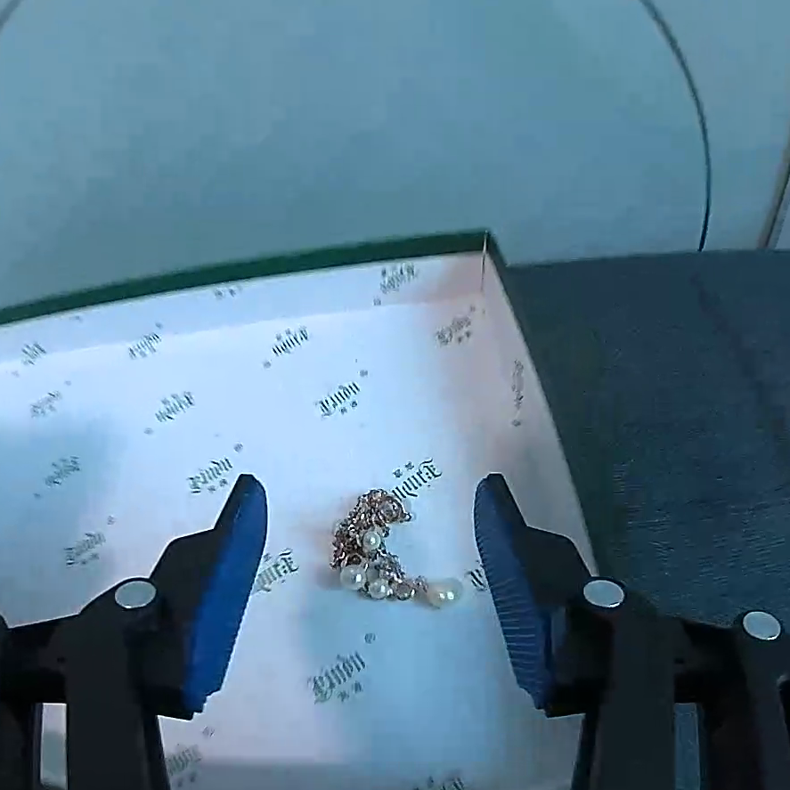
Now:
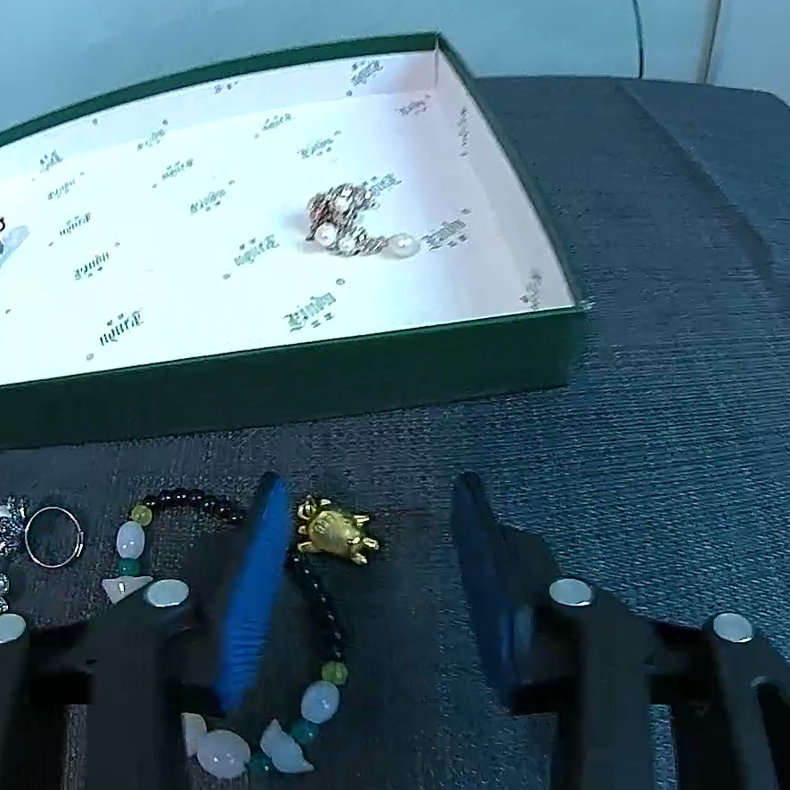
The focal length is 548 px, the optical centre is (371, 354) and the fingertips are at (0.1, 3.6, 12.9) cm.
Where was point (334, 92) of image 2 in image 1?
[359, 300]
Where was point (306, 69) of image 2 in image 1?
[324, 275]
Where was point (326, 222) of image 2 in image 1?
[354, 563]
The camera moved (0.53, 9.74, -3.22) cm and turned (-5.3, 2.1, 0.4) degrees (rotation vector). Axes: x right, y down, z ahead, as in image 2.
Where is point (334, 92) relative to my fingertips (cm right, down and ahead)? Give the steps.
In image 1: (359, 300)
Lens distortion: too large to triangulate
Depth ≈ 27.9 cm
Right of the camera ≈ -2.0 cm
Down from the camera ≈ -14.6 cm
Offset = (right, down, depth) - fingertips = (-2.0, -14.6, 27.9) - (0.1, 3.6, 12.9) = (-2.1, -18.2, 15.0) cm
Would the fingertips close on that exact spot? no
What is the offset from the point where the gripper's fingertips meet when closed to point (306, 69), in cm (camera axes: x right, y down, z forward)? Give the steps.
In image 1: (324, 275)
Lens distortion: too large to triangulate
Depth ≈ 26.7 cm
Right of the camera ≈ -3.5 cm
Down from the camera ≈ -15.5 cm
Offset = (right, down, depth) - fingertips = (-3.5, -15.5, 26.7) - (0.1, 3.6, 12.9) = (-3.6, -19.1, 13.8) cm
Would the fingertips close on that exact spot? no
